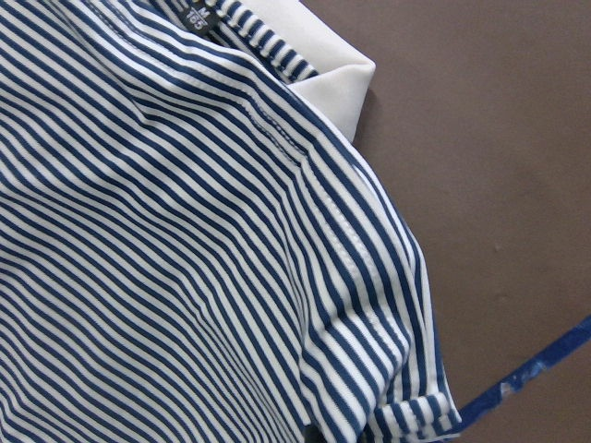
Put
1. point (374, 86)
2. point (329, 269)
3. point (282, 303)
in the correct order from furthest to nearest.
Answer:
point (374, 86) → point (282, 303) → point (329, 269)

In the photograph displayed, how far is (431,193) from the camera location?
205mm

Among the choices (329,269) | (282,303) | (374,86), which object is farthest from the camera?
(374,86)

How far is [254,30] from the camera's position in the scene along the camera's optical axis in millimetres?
196

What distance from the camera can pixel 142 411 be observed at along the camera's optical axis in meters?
0.223

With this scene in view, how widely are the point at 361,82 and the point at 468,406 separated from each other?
167 mm

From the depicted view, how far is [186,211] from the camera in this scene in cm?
19.7

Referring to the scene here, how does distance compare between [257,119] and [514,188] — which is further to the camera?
[514,188]

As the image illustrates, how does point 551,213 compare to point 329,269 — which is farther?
point 551,213

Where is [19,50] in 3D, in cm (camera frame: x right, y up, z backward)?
(-13.0, 8.0, -19.9)

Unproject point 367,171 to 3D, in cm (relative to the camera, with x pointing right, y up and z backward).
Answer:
(2.7, 1.9, -16.3)

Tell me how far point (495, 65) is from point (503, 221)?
0.241ft

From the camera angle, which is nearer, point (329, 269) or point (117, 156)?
point (329, 269)

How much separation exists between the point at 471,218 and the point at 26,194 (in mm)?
218

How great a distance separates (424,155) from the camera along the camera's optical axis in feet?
0.668

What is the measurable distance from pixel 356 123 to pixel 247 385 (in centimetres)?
12.8

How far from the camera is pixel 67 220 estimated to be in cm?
21.4

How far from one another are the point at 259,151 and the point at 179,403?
0.135 metres

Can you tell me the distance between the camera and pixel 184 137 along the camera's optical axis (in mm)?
193

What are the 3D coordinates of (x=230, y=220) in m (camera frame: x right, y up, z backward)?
(-0.030, 0.000, -0.192)

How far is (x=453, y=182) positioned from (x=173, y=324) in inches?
6.06

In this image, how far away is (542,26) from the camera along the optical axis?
19.7 cm

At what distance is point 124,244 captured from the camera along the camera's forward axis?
0.212 m
